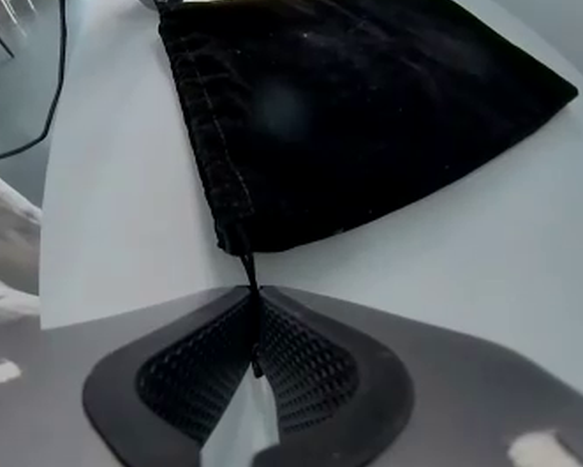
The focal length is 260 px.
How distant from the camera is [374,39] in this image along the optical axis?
0.19 meters

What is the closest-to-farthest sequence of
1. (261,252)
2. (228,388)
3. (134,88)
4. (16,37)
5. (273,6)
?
(228,388) < (261,252) < (134,88) < (273,6) < (16,37)

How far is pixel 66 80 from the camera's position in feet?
0.52

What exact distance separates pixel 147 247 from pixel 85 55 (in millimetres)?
217

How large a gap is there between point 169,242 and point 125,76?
0.497ft

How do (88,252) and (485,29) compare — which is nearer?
(88,252)

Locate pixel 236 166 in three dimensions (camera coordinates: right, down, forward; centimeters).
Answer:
(-2.9, -3.5, 13.7)

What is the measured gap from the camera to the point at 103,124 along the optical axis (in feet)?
0.48

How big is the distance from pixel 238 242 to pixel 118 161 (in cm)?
9.5

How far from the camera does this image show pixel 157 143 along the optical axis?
147mm

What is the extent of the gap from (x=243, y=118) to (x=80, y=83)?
16.0cm

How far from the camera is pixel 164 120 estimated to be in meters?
0.15

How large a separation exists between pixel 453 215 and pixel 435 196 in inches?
0.61

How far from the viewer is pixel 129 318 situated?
0.12 m

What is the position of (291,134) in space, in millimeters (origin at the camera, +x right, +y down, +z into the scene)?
(1, -57, 148)

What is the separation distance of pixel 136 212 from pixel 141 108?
8.3 centimetres

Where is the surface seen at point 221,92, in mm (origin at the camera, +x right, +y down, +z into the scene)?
(-46, -92, 153)

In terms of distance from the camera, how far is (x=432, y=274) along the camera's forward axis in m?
0.14

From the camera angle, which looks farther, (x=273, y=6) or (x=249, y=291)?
(x=273, y=6)

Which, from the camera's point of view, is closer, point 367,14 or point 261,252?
point 261,252

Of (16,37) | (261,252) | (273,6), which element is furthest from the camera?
(16,37)

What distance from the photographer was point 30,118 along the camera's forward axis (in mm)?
964

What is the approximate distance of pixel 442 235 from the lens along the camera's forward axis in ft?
0.48
